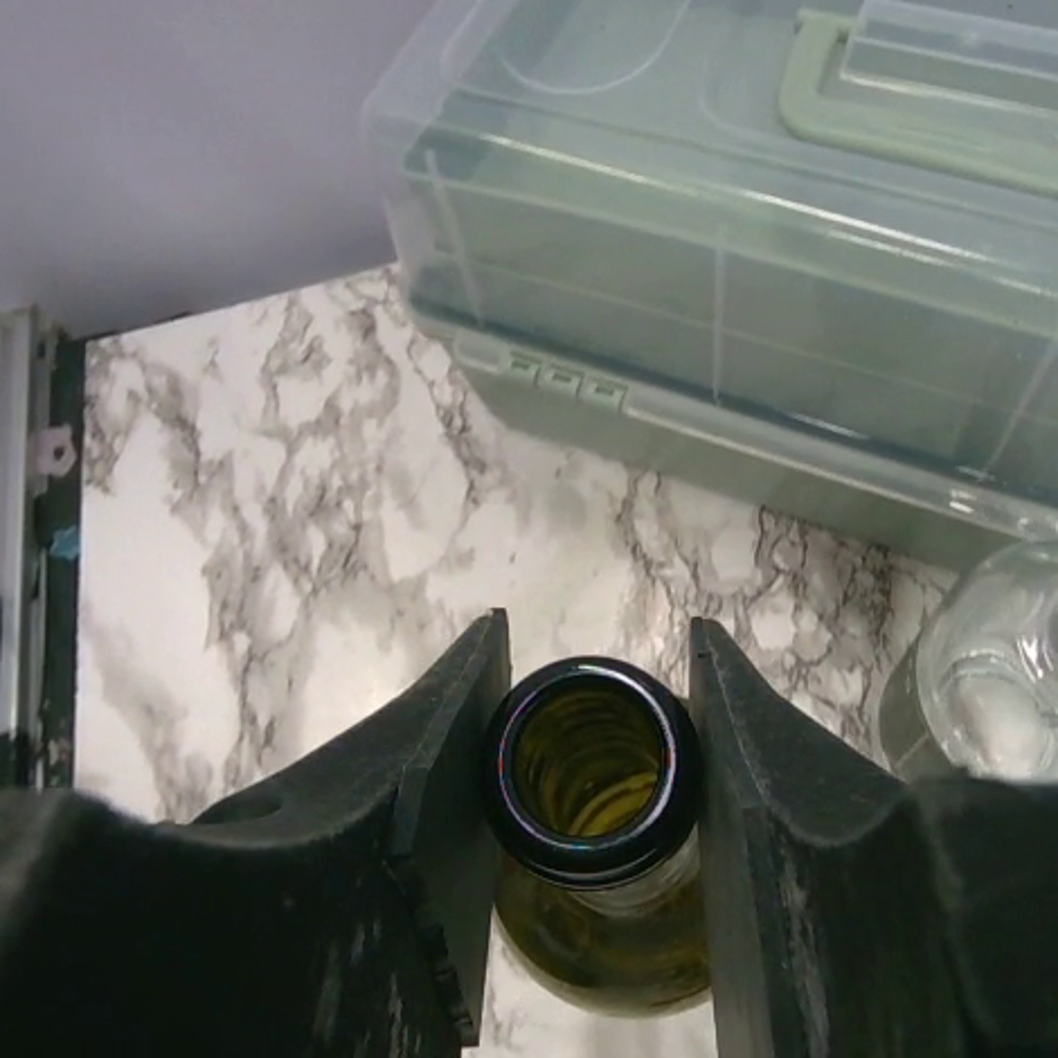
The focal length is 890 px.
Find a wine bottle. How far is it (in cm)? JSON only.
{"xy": [593, 748], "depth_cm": 12.5}
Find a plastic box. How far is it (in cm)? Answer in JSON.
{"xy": [982, 253], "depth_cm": 26.7}
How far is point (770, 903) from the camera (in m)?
0.07
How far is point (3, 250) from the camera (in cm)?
51.9
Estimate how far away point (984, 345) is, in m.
0.29
